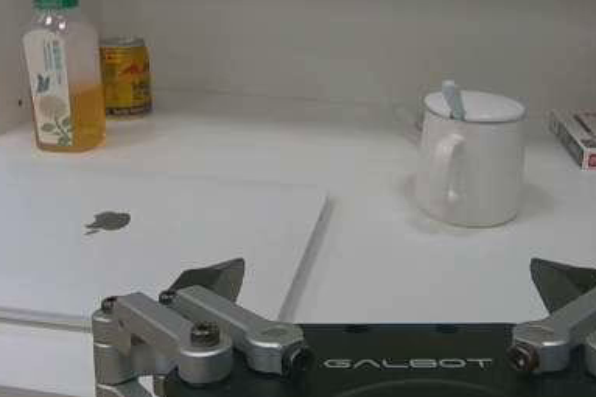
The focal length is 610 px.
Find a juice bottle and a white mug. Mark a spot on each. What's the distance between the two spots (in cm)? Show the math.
Juice bottle: at (59, 39), depth ≈ 58.9 cm
White mug: at (470, 168), depth ≈ 48.8 cm
Gap in the image plane ≈ 39.6 cm
Depth gap = 58.9 - 48.8 = 10.1 cm
Straight-line distance = √(gap in the image plane² + depth gap²) = √(39.6² + 10.1²) = 40.9 cm
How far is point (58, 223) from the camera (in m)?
0.461
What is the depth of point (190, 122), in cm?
73.4
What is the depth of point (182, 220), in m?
0.473
